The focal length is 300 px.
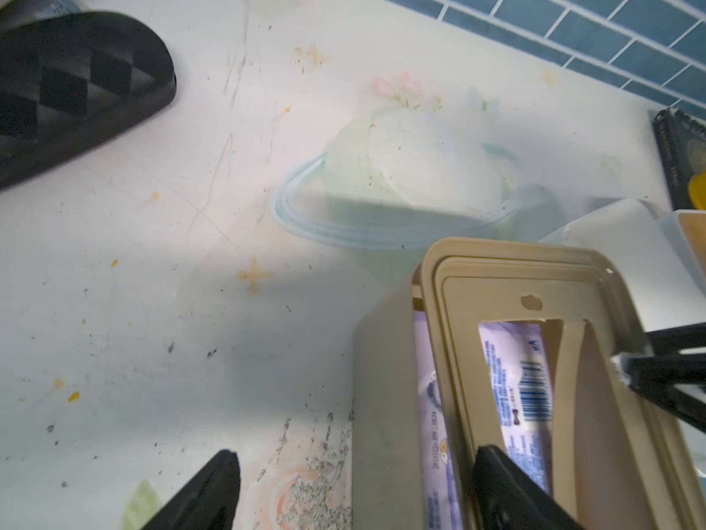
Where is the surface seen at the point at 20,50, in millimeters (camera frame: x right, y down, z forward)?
(-182, -110, 173)

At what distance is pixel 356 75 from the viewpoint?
0.994ft

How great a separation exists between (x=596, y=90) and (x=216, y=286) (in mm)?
569

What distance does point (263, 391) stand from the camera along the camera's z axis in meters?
0.18

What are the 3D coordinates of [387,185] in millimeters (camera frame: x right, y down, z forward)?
(30, -64, 264)

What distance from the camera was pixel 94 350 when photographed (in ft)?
0.54

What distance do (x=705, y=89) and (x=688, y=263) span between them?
18.35 inches

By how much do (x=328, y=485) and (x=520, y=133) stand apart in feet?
1.26

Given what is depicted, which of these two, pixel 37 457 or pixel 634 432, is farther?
pixel 37 457

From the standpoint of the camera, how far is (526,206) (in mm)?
310

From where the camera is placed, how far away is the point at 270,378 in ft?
0.60

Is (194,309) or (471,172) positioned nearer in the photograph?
(194,309)

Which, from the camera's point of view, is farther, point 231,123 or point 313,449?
point 231,123

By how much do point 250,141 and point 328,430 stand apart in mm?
207

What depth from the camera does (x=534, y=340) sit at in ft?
0.45

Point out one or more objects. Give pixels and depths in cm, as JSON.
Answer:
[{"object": "purple-printed tissue paper pack", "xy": [517, 381], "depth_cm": 12.7}]

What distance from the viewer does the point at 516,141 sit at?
0.34 meters

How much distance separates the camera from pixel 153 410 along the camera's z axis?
161mm
